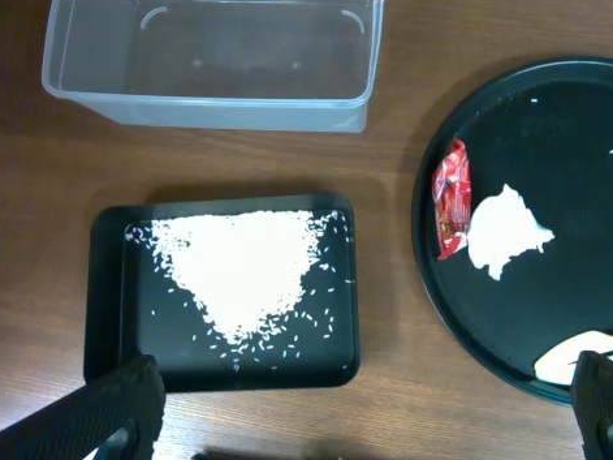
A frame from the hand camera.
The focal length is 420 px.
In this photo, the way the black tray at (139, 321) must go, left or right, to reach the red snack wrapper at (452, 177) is right.
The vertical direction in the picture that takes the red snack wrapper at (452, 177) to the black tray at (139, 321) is down.
